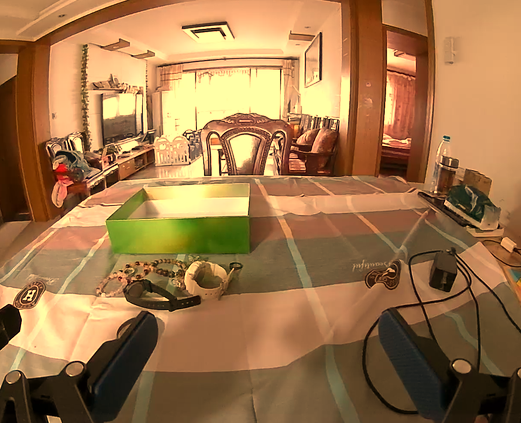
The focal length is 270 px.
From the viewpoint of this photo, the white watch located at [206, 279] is 37.6 cm away.
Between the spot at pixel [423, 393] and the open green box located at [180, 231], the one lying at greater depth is the open green box located at [180, 231].
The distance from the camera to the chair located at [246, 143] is 125.8 cm.
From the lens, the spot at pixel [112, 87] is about 384.3 cm away.
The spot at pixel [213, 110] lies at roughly 565.7 cm from the camera.
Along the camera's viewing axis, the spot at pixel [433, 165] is 110.9 cm out.
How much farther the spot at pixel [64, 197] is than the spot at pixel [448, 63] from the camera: 173.1 cm.
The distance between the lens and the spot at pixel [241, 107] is 562.2 cm.
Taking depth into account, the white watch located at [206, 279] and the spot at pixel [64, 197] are 322.4 cm apart.
